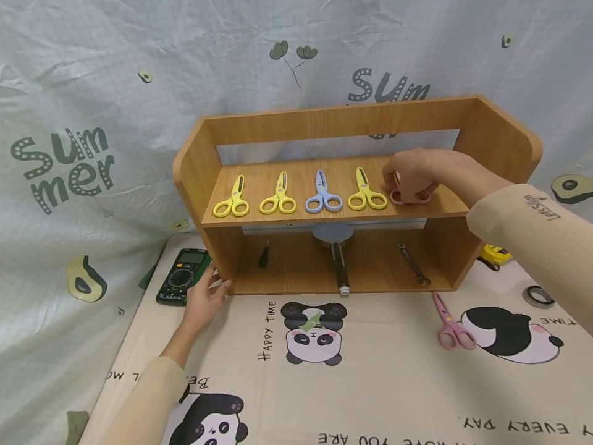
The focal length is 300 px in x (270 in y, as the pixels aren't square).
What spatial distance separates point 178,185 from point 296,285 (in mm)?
371

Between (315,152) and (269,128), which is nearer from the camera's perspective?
(269,128)

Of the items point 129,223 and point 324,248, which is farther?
point 324,248

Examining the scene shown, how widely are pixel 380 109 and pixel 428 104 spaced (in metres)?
0.09

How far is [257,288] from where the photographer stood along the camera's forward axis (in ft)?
2.21

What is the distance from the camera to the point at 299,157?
65.6 centimetres

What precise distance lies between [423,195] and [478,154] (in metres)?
0.14

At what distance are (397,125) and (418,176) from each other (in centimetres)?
21.9

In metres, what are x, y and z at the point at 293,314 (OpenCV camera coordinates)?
(-0.006, 0.219, 0.632)

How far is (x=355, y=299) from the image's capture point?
2.137ft

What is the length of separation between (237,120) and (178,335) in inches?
17.19

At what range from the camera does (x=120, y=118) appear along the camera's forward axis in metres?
0.46

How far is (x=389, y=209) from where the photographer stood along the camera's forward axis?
1.616 feet

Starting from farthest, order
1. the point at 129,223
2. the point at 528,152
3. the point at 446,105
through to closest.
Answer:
the point at 129,223
the point at 446,105
the point at 528,152

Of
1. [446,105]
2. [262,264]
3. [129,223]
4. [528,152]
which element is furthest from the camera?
[262,264]

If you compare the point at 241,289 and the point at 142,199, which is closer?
the point at 142,199

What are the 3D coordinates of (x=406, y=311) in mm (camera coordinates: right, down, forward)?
(228, 204, 626)

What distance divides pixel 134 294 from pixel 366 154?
0.61m

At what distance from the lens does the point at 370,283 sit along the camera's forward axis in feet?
2.19

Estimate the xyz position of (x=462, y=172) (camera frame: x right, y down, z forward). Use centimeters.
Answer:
(18.2, -6.1, 33.6)

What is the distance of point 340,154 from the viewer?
62.8 cm

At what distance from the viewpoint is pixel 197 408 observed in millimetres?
504

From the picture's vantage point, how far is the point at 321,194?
0.52 meters
